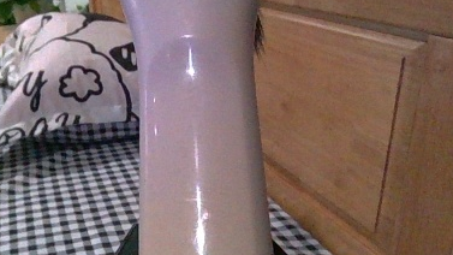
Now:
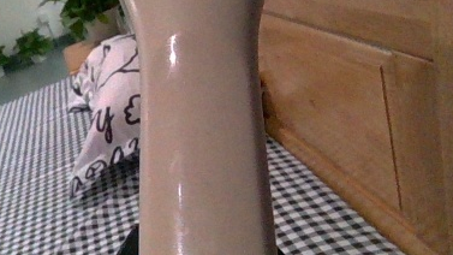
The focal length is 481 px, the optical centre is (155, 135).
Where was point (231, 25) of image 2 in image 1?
moved
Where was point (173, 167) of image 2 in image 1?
moved
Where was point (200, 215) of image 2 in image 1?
moved
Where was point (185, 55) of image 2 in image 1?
moved
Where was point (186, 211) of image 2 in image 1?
moved
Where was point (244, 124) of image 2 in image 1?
moved
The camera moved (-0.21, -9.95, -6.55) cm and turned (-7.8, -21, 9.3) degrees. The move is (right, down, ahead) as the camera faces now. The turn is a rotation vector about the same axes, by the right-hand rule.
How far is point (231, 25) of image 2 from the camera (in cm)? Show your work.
In image 1: it moved, so can't triangulate
Depth ≈ 9.1 cm
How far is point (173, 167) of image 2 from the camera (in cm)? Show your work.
In image 1: it moved, so can't triangulate
Depth ≈ 8.1 cm
